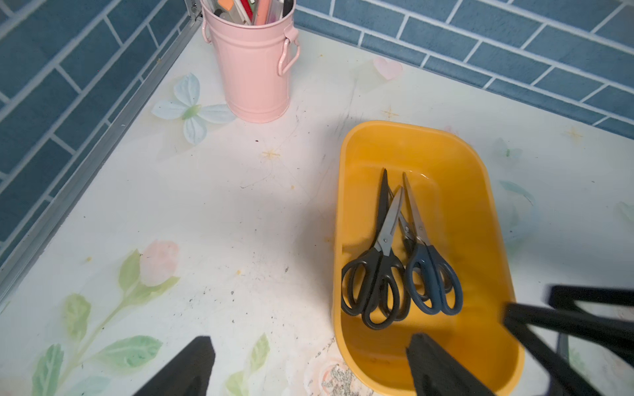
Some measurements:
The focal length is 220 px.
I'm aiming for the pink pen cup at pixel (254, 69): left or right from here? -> left
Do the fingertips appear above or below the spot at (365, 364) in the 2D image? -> above
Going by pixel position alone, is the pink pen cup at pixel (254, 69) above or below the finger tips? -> above
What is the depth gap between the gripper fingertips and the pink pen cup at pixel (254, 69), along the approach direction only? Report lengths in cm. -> 21.9
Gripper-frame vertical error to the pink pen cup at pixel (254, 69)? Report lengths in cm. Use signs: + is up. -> 10.5
